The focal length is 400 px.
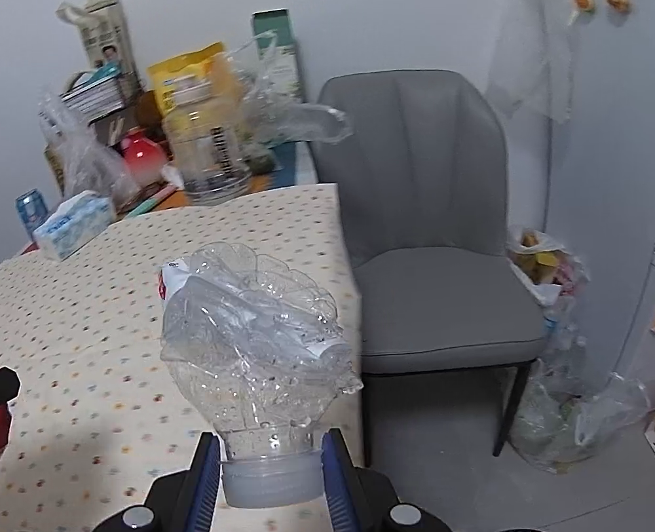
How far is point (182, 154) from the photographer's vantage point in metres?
0.629

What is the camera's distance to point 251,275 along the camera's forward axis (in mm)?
135

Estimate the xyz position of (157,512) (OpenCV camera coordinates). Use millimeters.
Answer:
(-35, 52, 68)

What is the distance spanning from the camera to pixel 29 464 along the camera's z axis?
0.757 ft

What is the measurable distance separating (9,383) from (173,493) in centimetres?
16.8

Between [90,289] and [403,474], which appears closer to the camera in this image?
[90,289]

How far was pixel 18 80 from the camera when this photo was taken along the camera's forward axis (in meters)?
0.876

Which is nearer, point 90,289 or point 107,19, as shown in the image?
point 90,289

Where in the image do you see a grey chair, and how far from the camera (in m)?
(425, 242), 1.057 m

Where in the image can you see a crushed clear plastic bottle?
[251,335]

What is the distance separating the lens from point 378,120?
96.5cm

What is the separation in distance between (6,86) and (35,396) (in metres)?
1.158

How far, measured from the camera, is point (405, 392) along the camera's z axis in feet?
3.838

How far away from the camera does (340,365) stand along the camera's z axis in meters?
0.121

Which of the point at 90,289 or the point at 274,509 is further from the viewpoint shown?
the point at 90,289

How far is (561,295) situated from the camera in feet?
3.220

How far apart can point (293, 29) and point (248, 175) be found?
530 mm

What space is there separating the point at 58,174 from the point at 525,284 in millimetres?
1189

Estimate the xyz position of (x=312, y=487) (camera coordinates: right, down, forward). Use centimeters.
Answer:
(-0.3, 6.3, 10.3)
